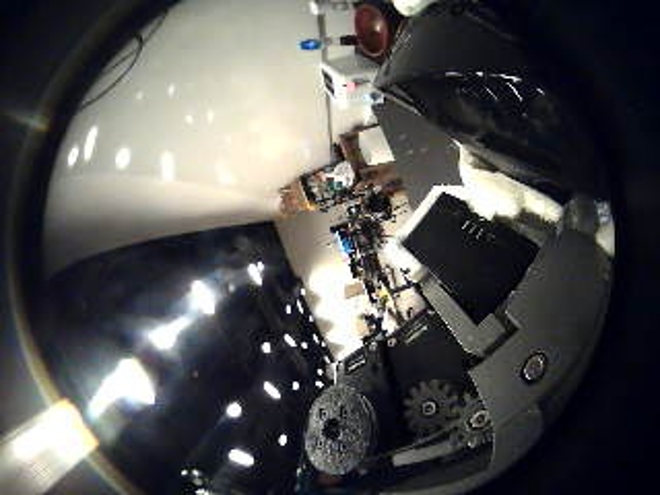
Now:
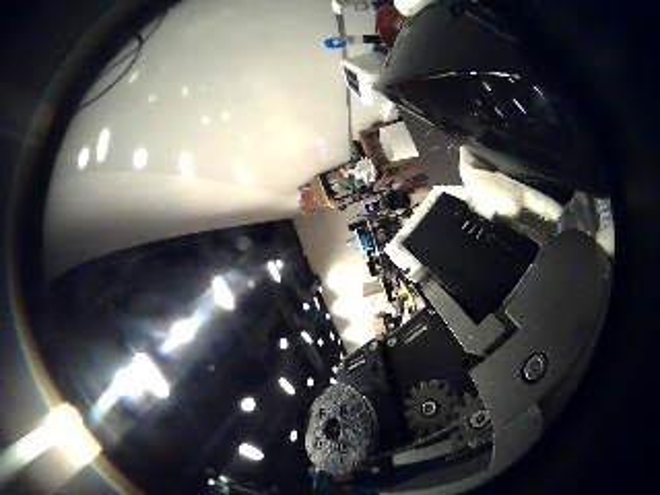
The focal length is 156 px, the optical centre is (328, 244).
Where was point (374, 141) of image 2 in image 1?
[353, 144]
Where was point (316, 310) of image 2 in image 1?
[299, 312]
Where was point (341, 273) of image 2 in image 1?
[323, 275]
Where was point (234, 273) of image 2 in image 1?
[218, 275]
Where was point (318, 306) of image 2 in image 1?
[301, 308]
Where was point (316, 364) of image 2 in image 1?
[301, 367]
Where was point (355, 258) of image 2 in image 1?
[337, 260]
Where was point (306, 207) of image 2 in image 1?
[286, 209]
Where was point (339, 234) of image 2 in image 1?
[320, 236]
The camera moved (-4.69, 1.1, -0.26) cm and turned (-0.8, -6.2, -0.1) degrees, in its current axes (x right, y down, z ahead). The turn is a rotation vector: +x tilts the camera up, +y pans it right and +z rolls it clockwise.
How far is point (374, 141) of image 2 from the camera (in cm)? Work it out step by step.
Match in image 1: (353, 144)
Lens distortion: too large to triangulate
Depth by eye ≈ 119.5 cm
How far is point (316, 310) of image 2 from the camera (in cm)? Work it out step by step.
Match in image 1: (299, 312)
Lens distortion: small
Corrected for the turn = (299, 312) rotated by (0.8, 6.2, 0.1) degrees = (316, 308)
Disparity in y = 308 - 310 = -2 px, too small to triangulate
Depth by eye ≈ 568.5 cm
